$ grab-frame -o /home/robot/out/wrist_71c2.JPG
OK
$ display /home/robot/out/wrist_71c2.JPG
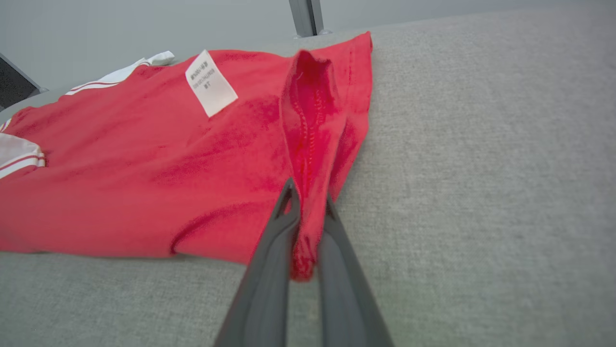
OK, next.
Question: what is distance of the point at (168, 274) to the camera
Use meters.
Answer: 0.122 m, roughly.

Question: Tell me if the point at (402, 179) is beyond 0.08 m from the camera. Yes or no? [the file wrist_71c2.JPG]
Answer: yes

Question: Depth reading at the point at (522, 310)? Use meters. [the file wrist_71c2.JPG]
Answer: 0.086 m, roughly.

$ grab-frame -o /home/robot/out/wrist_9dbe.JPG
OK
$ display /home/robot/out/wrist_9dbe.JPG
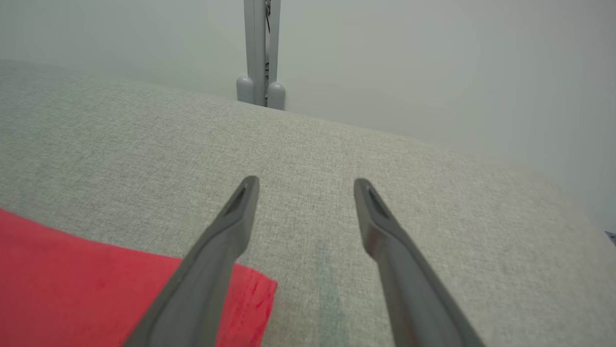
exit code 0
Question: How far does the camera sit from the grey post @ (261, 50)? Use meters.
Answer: 0.474 m.

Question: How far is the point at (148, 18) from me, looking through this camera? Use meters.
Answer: It's roughly 0.457 m from the lens.

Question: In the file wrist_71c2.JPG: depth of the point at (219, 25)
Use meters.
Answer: Roughly 0.542 m from the viewpoint.

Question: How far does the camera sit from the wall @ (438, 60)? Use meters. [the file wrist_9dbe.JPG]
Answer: That's 0.416 m.

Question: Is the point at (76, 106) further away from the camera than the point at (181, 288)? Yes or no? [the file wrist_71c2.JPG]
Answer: yes

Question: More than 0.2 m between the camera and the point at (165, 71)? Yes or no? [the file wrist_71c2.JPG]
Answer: yes

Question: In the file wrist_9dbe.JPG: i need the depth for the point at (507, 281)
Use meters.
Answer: About 0.154 m.

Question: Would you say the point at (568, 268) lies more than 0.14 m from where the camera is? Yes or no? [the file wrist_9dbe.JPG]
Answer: yes

